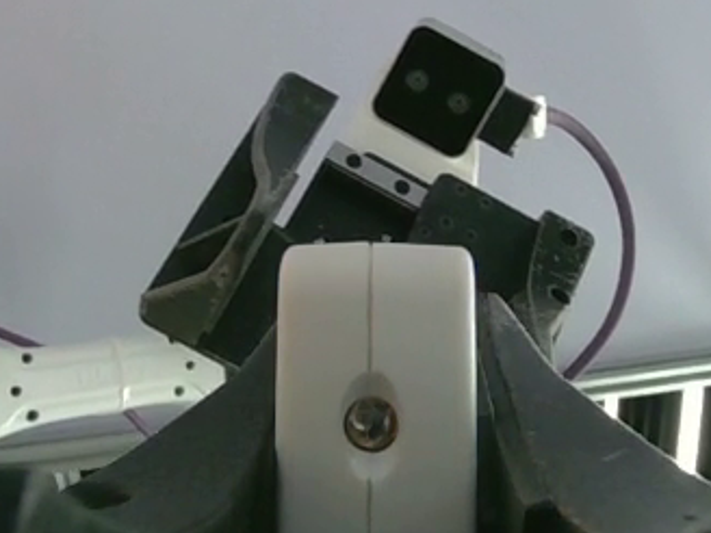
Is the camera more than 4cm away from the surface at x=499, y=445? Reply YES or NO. YES.
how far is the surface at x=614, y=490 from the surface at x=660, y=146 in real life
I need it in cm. 90.9cm.
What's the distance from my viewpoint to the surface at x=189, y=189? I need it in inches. 34.7in.
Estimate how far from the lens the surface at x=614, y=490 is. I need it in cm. 8.3cm.
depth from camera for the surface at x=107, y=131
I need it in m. 0.849m.
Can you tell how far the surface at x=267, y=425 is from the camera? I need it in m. 0.099m.
